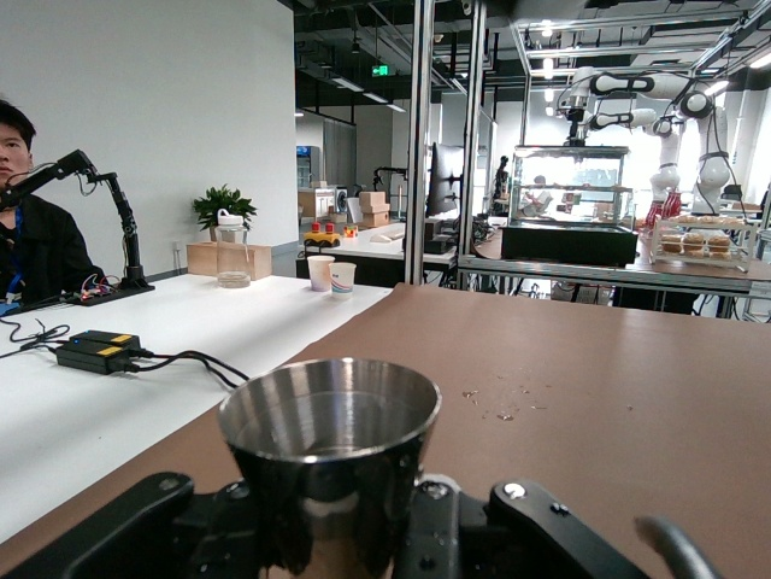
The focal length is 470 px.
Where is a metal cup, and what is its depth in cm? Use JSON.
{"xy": [325, 434], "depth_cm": 13.9}
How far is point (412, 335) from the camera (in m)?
0.898
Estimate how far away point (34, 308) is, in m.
1.035
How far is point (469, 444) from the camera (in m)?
0.534
